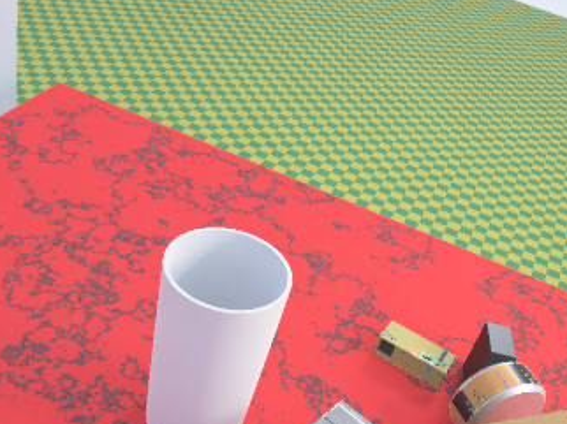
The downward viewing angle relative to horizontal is 34°.
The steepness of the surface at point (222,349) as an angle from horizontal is 88°.
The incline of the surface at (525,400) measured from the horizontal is 89°.
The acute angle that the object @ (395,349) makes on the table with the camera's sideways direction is 31°.
